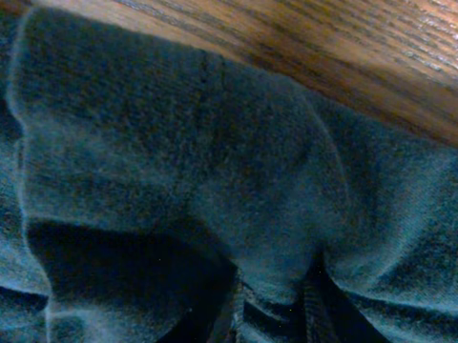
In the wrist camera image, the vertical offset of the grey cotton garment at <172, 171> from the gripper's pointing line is 3.6 centimetres up.
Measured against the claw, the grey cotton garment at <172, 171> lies left.
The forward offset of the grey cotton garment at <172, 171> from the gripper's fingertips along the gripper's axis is 0.5 centimetres.
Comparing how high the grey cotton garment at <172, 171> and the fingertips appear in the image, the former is higher.
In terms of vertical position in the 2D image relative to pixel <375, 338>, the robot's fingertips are further up.
